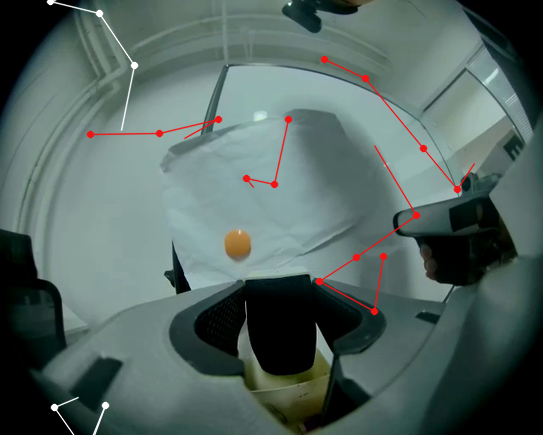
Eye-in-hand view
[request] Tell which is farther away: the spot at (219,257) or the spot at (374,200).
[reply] spot at (374,200)
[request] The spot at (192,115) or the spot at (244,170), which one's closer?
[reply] spot at (244,170)
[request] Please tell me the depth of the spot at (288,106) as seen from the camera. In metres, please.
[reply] 0.209
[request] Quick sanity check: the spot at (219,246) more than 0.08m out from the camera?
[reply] Yes.
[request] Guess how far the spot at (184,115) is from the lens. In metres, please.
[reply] 0.189
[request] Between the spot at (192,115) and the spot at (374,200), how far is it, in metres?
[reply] 0.368
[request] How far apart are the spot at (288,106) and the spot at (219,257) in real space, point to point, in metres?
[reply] 0.292
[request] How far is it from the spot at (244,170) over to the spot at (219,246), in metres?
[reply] 0.100
